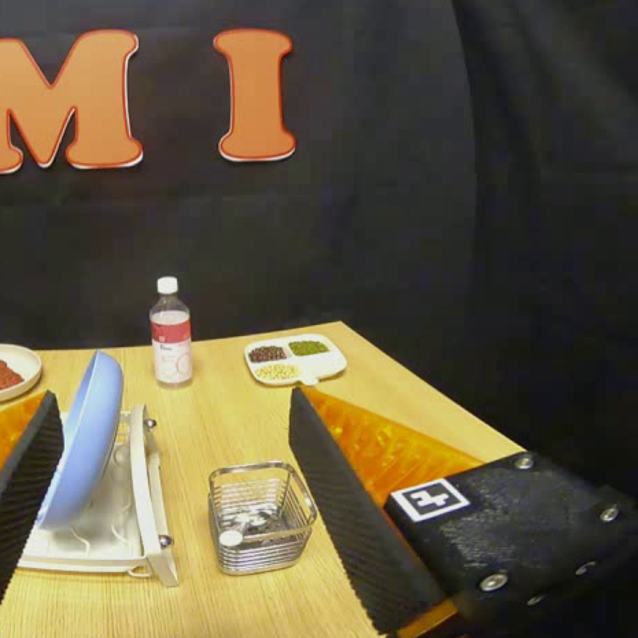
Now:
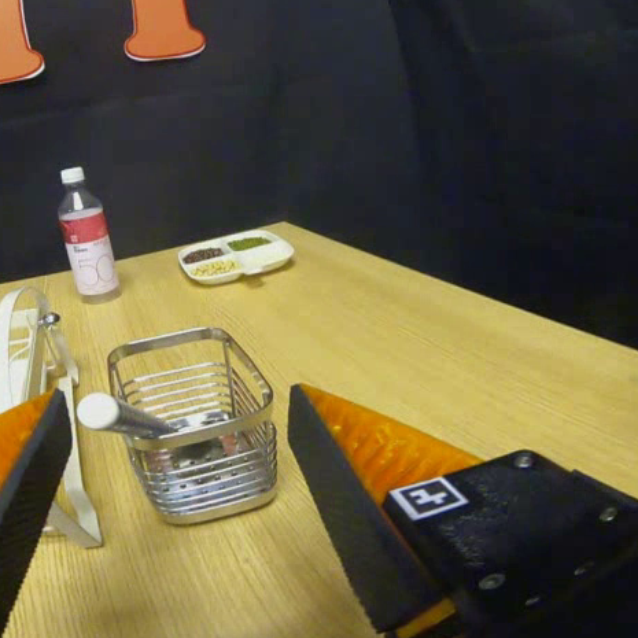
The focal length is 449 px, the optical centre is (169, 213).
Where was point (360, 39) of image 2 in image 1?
[437, 147]
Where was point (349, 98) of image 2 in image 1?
[417, 205]
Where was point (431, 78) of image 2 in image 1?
[495, 190]
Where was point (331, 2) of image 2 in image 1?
[416, 108]
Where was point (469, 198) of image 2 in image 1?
[507, 306]
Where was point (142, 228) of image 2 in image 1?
[212, 315]
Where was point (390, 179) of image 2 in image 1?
[440, 281]
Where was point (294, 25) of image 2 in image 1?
[379, 132]
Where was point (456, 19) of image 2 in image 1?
[528, 137]
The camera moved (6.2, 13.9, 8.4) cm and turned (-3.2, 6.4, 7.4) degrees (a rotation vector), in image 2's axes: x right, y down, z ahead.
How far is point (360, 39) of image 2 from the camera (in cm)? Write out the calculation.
In image 1: (437, 147)
Lens distortion: too large to triangulate
Depth: about 83.2 cm
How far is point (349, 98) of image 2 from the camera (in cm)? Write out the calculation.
In image 1: (417, 205)
Lens distortion: too large to triangulate
Depth: about 84.5 cm
